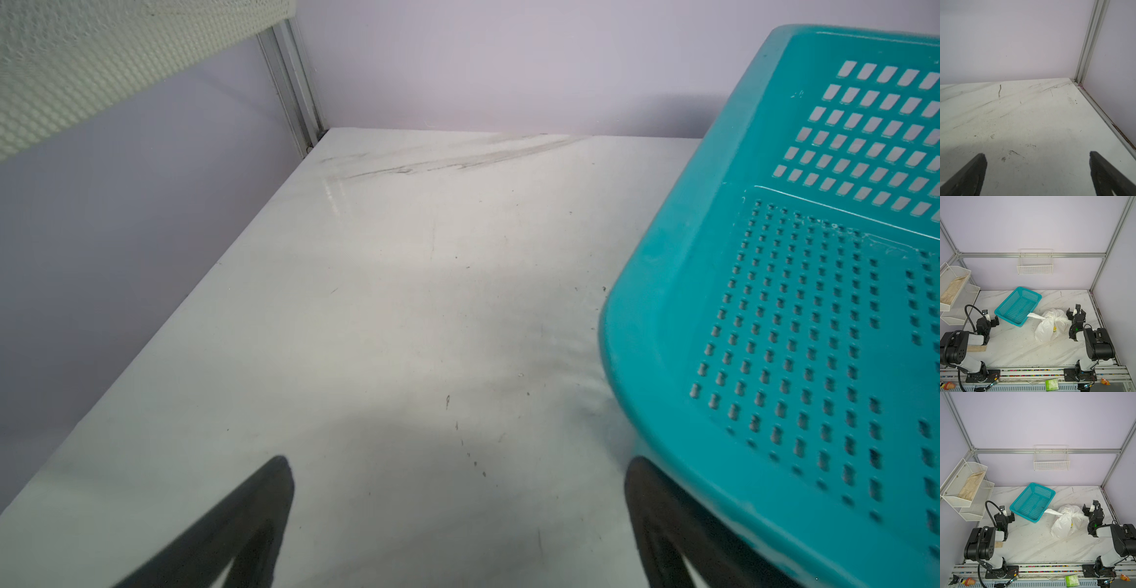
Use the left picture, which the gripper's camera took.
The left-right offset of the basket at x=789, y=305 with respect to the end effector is 20.7 centimetres to the right.
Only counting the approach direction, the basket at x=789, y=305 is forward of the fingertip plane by 11.6 centimetres.
